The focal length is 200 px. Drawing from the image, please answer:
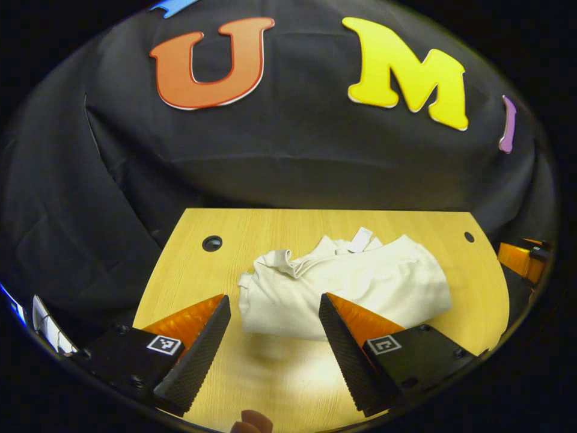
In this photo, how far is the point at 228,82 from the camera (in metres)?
0.29

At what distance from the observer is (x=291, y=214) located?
1.731 ft

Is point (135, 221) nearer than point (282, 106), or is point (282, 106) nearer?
point (282, 106)

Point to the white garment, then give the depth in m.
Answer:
[351, 288], 0.322 m

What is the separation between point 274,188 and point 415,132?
40.2 centimetres

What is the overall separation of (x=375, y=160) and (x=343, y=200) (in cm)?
15.8

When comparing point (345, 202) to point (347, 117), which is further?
point (345, 202)

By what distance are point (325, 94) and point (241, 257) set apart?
0.44 m

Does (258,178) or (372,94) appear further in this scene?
(258,178)

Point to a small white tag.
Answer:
(360, 239)

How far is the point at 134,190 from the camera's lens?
521 mm

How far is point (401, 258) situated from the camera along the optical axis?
371 mm

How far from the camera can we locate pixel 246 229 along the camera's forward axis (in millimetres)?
484

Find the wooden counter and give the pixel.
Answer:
[280, 372]

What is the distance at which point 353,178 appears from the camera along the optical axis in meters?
0.46

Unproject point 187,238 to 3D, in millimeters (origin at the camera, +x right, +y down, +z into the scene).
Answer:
(-267, 65, 455)

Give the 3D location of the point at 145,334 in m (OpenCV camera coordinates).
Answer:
(-0.071, 0.067, 0.058)

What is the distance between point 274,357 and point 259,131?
19.67 inches

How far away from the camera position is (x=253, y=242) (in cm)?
44.8

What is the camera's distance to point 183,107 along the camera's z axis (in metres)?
0.32
